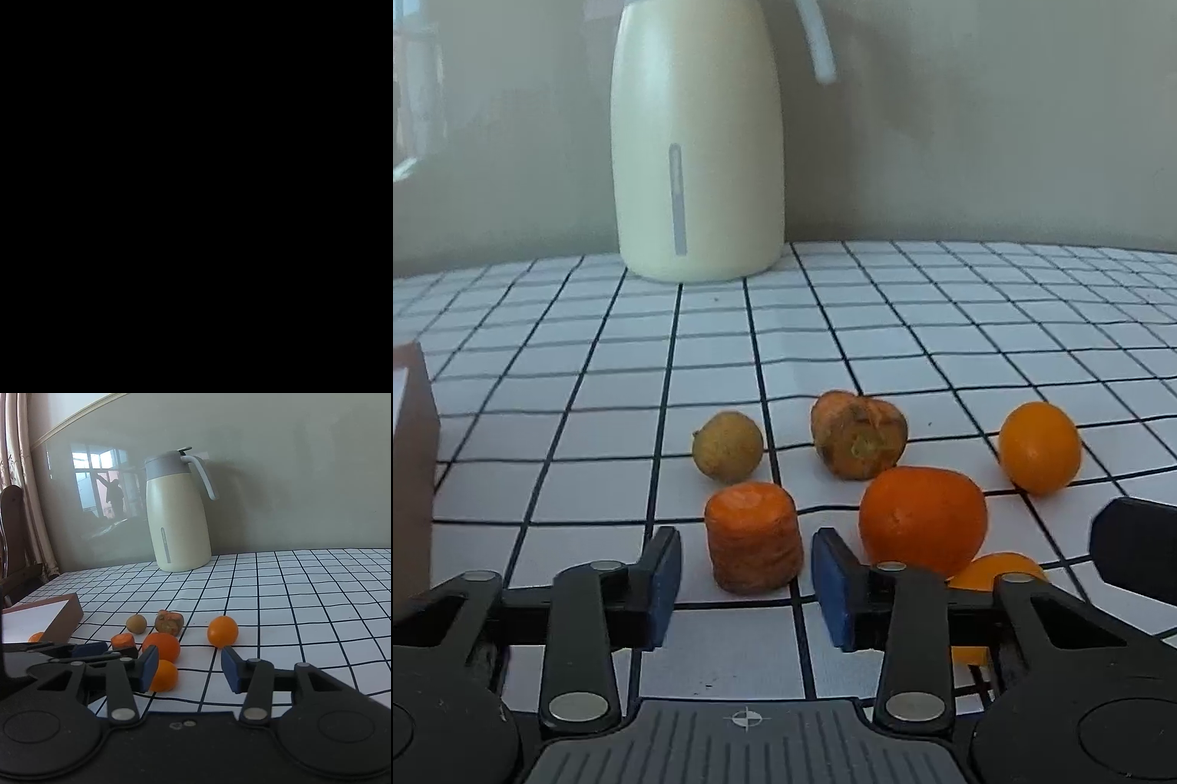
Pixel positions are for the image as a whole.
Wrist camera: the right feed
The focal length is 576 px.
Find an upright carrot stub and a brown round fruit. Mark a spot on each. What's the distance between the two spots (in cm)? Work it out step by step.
Upright carrot stub: pixel (752, 542), depth ~ 15.9 cm
Brown round fruit: pixel (727, 445), depth ~ 20.9 cm
Offset in the image plane ~ 2.5 cm
Depth offset = 20.9 - 15.9 = 5.0 cm
Distance = sqrt(offset in the image plane**2 + depth offset**2) = sqrt(2.5**2 + 5.0**2) = 5.6 cm
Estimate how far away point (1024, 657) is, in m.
0.067
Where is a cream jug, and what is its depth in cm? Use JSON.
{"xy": [698, 127], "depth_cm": 36.3}
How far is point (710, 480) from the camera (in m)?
0.223
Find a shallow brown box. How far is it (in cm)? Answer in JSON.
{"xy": [410, 456], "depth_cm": 18.6}
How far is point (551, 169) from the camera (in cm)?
49.7
